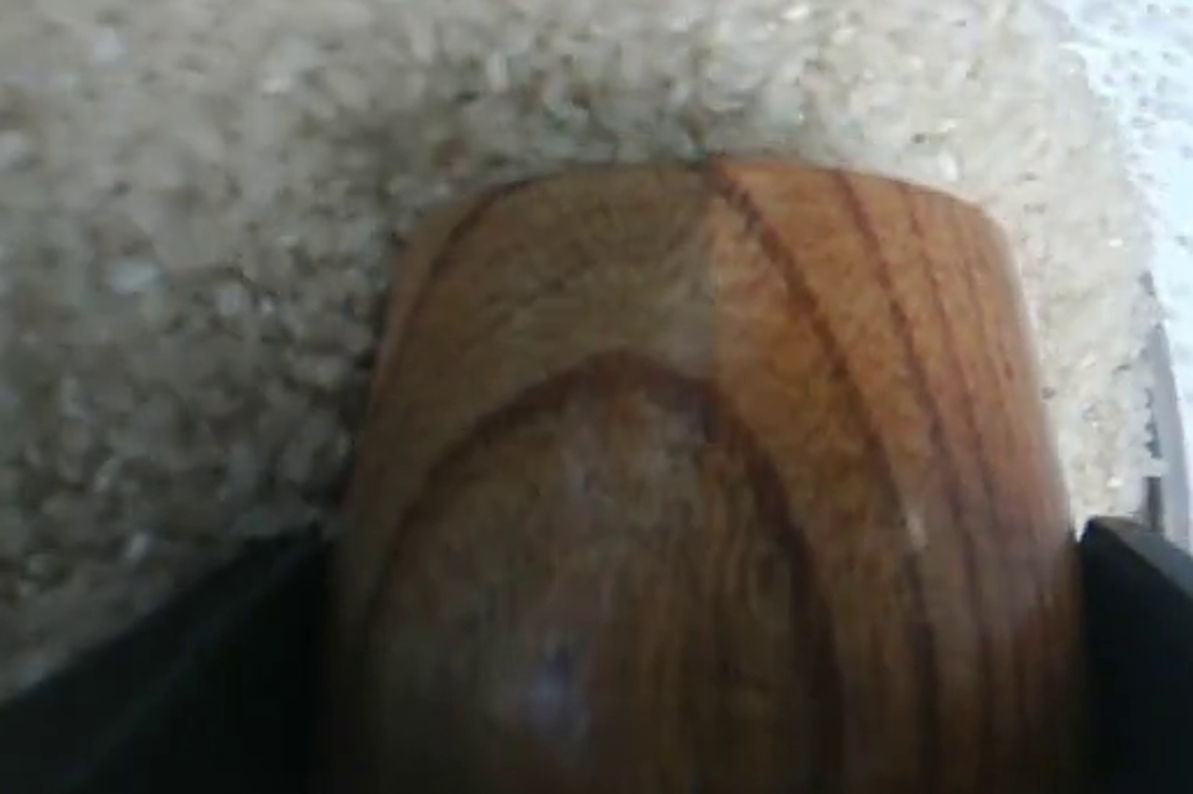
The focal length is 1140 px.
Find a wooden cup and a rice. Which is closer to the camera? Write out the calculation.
Wooden cup: at (712, 568), depth ≈ 8.0 cm
Rice: at (297, 126), depth ≈ 10.8 cm
Comparison: 8.0 < 10.8
Closer: wooden cup
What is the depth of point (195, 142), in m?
0.10
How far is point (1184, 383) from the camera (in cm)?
24.5
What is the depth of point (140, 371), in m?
0.10
